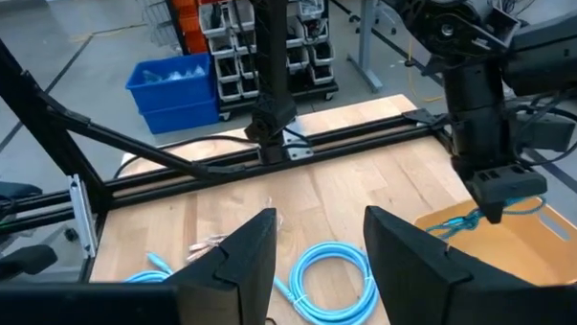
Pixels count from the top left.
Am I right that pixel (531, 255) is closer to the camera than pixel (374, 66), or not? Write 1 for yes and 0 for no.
1

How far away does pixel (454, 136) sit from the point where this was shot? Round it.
37 cm

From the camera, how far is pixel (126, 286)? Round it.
3 cm

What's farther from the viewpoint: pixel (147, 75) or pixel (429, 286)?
pixel (147, 75)

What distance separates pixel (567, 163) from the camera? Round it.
175 cm

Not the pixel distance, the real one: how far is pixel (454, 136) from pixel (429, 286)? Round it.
35 cm

